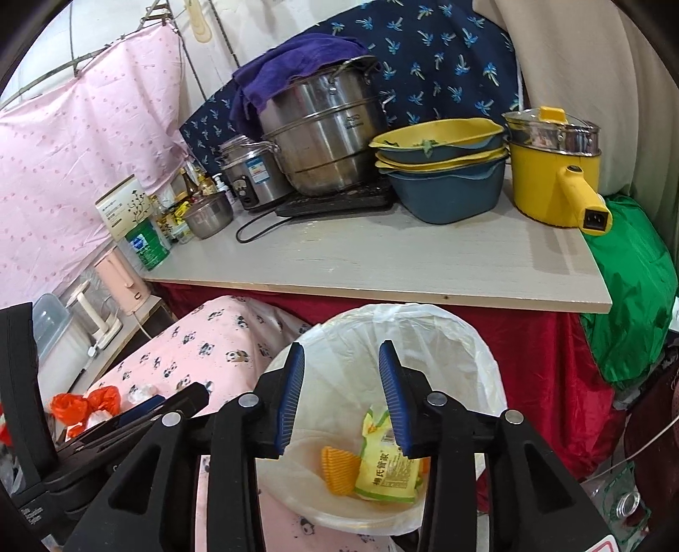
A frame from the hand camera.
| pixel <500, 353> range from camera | 0.399 m |
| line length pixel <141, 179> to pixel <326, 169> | 1.034 m |
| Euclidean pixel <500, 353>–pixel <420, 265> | 0.241 m |
